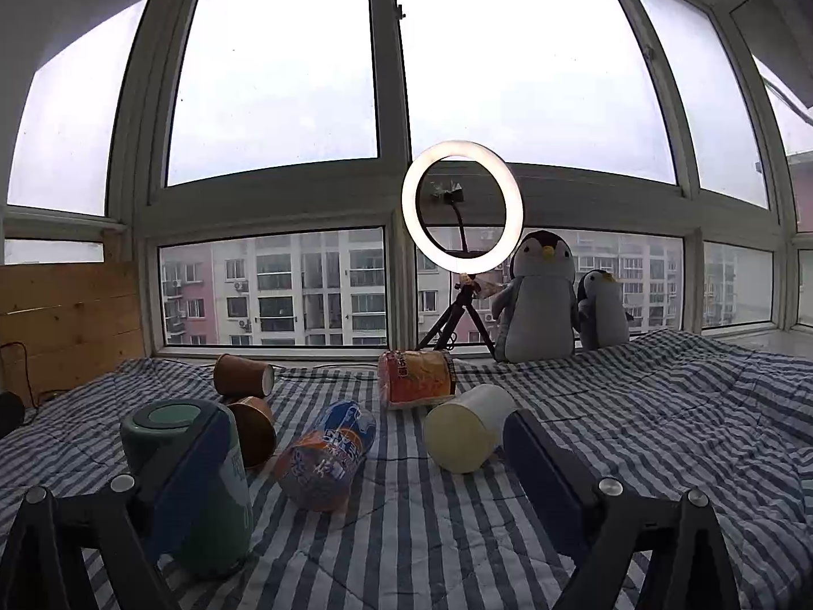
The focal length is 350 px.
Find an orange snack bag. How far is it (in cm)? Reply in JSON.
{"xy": [414, 376], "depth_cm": 47.5}
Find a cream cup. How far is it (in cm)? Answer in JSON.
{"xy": [463, 429], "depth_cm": 31.7}
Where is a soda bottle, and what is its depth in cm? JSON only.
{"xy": [326, 455], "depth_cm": 27.0}
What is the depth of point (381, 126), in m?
0.75
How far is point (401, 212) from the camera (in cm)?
76.4
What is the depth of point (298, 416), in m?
0.48
